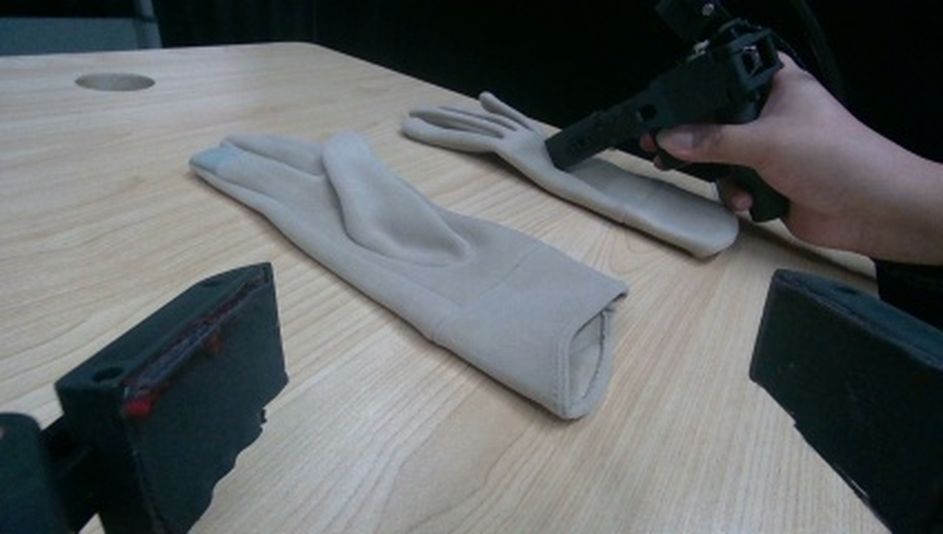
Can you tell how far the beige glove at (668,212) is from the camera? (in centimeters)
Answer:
30.0 cm
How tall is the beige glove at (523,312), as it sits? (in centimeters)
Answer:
2.3 cm
